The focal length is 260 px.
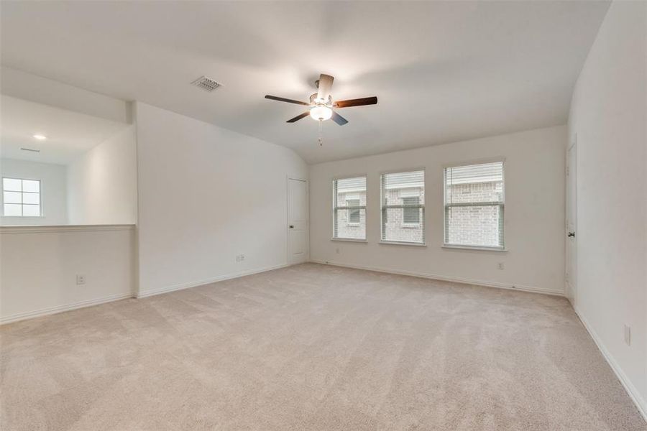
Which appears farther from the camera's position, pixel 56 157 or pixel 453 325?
pixel 56 157

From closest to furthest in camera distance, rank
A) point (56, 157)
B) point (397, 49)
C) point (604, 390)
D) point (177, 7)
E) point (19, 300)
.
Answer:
point (604, 390) → point (177, 7) → point (397, 49) → point (19, 300) → point (56, 157)

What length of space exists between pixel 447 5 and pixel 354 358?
9.32 ft

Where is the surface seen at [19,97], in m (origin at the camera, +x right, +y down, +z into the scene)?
(-3.41, -1.33, 2.95)

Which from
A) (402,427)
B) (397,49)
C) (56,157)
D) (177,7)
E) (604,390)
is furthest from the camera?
(56,157)

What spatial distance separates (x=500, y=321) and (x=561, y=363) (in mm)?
833

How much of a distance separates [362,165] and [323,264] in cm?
247

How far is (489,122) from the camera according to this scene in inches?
157

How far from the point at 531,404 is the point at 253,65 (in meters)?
3.60

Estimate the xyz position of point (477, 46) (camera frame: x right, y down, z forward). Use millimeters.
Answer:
(1435, -1575, 2449)

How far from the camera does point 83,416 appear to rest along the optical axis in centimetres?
152

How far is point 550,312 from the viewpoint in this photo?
310 cm

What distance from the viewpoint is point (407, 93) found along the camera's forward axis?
3.40 m

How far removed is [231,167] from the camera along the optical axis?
16.1 ft

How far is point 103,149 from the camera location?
187 inches

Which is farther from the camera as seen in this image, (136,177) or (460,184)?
(460,184)

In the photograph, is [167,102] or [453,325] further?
[167,102]

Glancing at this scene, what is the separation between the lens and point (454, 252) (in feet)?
15.3

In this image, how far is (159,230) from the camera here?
396 centimetres

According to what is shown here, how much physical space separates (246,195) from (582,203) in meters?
4.92

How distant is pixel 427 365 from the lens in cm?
203

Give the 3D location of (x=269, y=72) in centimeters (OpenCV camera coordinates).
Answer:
(-59, -158, 292)

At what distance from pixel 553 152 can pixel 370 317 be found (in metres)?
3.61
